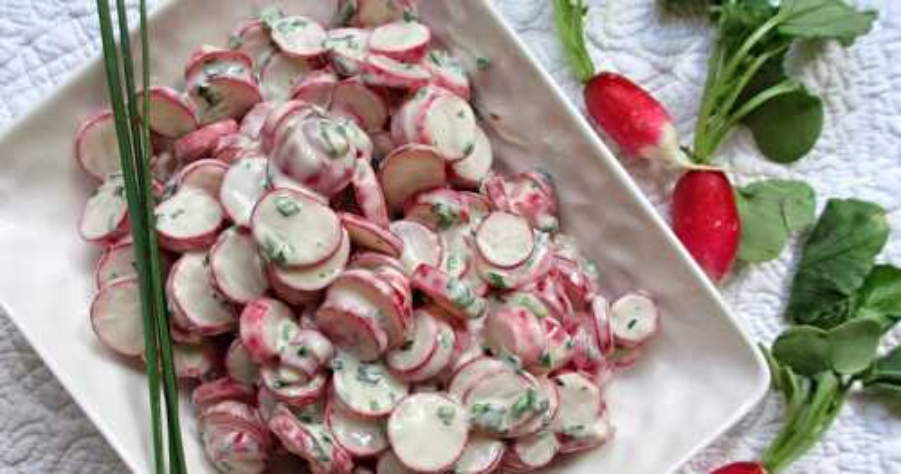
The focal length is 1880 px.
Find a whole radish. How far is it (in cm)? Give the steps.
Position in the image: (707, 220)
Edges: (696, 172), (719, 280)
Size in the image = √((719 − 696)² + (280 − 172)²) = 110 px
Real size ≈ 3.9 cm
Depth = focal length × real size / size in the image = 1880 × 3.9 / 110 = 66.7 cm
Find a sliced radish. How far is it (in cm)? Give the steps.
Position in the image: (294, 229)
Edges: (254, 211), (339, 246)
Size in the image = √((339 − 254)² + (246 − 211)²) = 92 px
Real size ≈ 2.9 cm
Depth = focal length × real size / size in the image = 1880 × 2.9 / 92 = 59.3 cm
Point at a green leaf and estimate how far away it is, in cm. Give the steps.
Position in the image: (837, 262)
Edges: (806, 323), (865, 202)
Size in the image = √((865 − 806)² + (323 − 202)²) = 135 px
Real size ≈ 4.9 cm
Depth = focal length × real size / size in the image = 1880 × 4.9 / 135 = 68.2 cm
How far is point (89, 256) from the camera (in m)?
0.65
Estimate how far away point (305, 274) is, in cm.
60.4
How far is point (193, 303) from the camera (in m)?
0.62
